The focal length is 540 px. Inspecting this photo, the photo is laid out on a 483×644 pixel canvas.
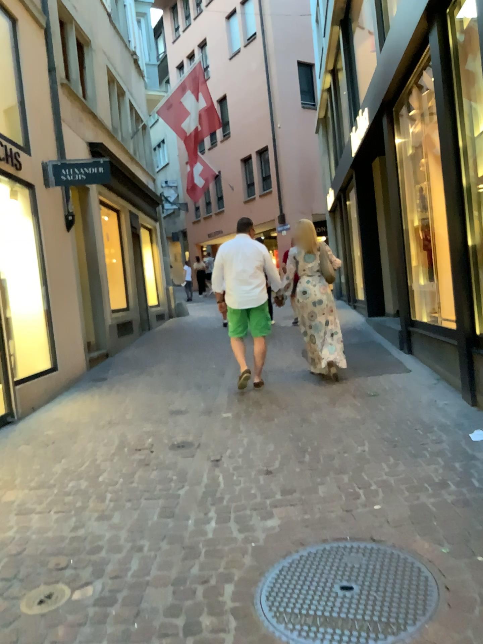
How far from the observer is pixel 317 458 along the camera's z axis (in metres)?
3.51

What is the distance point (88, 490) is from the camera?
3.35 meters

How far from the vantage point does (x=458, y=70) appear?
4109mm

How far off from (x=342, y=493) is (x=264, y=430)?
4.42 ft

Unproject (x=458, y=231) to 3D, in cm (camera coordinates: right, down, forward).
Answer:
(163, -63, 405)

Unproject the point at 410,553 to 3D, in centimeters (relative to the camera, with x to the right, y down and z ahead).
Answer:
(72, 102, 230)

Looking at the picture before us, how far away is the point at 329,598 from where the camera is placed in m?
2.08

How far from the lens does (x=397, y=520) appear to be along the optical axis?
2576mm

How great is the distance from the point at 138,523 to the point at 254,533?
0.66 meters

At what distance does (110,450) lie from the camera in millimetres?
4062

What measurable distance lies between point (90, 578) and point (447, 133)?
3.81 meters

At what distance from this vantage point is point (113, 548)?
2643 mm

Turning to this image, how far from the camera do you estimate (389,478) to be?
3.05 m

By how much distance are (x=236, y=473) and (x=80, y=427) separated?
185 cm

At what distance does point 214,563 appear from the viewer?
95.3 inches

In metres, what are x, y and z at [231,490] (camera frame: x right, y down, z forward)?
(-0.05, 1.03, 3.17)
